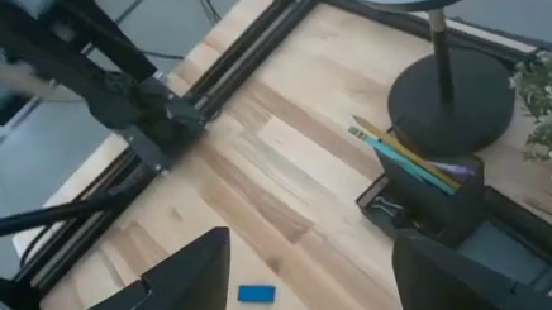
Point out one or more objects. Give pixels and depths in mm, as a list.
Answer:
- organizer [475,228]: 460 mm

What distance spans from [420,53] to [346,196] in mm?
248

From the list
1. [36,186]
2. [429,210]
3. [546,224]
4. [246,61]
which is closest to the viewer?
[546,224]

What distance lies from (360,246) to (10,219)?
0.498 metres

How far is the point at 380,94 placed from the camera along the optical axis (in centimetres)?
60.9

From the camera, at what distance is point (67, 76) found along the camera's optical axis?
52.5 cm

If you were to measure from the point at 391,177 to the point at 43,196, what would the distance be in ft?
7.314

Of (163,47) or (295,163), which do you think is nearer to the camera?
(295,163)

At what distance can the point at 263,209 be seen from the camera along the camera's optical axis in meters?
0.592

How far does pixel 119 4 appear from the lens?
113.96 inches

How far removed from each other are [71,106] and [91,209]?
2.150m

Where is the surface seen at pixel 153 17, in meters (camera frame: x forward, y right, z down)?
(2.671, -0.786, -0.886)

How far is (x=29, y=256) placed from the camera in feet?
2.352

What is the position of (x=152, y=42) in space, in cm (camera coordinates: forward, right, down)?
(252.8, -75.3, -68.5)

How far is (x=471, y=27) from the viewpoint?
1.935 ft

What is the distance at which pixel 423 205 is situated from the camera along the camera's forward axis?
0.464 metres

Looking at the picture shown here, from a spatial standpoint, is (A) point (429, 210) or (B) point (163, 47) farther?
(B) point (163, 47)

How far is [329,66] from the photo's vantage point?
0.677m
